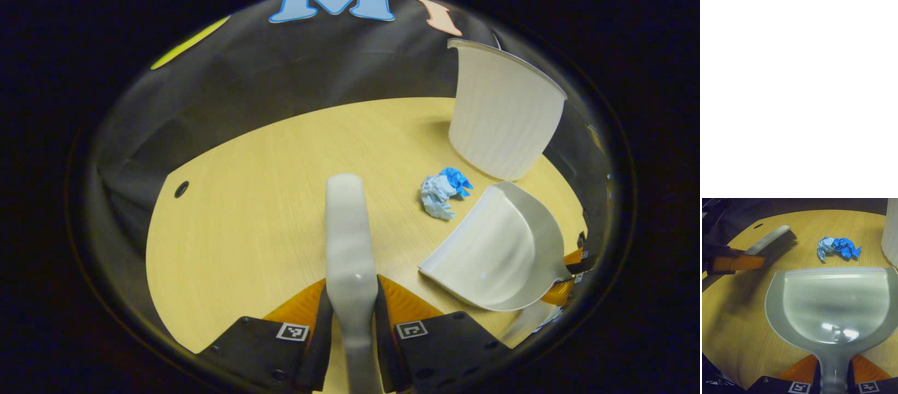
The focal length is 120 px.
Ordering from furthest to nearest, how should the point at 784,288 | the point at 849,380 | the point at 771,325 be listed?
the point at 784,288 → the point at 771,325 → the point at 849,380

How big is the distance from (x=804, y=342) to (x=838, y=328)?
0.05 metres

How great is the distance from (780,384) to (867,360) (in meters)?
0.10

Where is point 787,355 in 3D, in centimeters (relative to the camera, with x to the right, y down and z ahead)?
(-2.6, 10.3, 16.6)

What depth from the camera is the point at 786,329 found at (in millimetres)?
167

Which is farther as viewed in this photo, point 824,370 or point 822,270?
point 822,270

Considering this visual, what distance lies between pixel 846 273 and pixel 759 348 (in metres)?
0.21

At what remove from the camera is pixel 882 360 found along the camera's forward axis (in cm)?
11.4

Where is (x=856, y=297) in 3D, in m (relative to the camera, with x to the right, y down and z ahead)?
(0.085, 0.002, 0.164)

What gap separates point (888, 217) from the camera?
4.73 inches

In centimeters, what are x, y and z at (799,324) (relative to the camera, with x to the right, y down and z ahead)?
(-0.2, 4.9, 17.9)

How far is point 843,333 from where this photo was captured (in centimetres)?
15.1

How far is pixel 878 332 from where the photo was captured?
4.91 inches

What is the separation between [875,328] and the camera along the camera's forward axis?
5.32 inches

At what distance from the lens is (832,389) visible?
0.253ft

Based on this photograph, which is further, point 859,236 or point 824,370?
point 859,236

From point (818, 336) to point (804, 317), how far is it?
39 mm

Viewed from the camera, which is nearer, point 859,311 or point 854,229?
point 859,311

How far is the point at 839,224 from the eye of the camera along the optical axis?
0.992 ft

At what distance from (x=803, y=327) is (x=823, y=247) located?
17.2 cm

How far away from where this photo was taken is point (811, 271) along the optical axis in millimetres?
205

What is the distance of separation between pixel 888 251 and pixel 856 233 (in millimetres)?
127

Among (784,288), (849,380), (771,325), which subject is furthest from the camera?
(784,288)
